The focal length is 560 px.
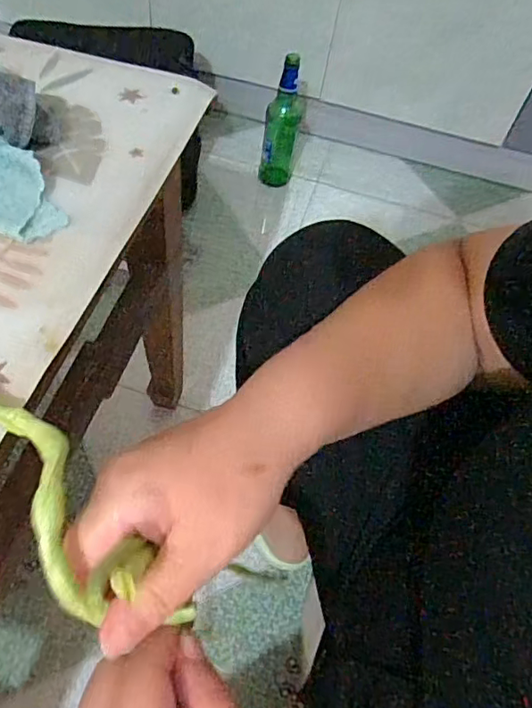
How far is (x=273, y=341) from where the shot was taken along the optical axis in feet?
1.65

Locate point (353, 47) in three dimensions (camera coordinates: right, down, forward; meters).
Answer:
(0.160, -0.569, 1.028)

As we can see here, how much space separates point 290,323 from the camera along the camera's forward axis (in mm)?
504

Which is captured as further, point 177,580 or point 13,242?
point 13,242

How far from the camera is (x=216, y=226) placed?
109.6 cm

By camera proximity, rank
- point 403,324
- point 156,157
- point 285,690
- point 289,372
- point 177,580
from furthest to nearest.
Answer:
point 285,690 > point 156,157 > point 403,324 > point 289,372 > point 177,580

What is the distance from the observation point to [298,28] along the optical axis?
107.3cm

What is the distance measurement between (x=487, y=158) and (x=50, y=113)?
105.0 centimetres

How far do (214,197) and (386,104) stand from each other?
0.41 metres

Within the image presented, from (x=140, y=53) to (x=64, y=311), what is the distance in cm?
102.2

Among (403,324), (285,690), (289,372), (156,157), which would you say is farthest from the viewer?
(285,690)

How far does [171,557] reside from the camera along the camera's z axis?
222 millimetres

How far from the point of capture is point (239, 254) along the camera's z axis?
1.07 metres

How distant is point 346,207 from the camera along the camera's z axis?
117.7 centimetres

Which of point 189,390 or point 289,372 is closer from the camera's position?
point 289,372

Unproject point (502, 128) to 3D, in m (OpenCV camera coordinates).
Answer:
(0.477, -0.459, 1.151)

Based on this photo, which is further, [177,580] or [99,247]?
[99,247]

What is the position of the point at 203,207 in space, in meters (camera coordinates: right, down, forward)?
(-0.127, -0.296, 1.103)

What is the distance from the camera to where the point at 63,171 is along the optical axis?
0.39 meters

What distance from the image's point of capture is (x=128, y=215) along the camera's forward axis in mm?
366

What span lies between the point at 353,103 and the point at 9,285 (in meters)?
1.02

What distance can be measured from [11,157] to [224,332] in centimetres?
62.2

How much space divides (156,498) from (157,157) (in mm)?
270
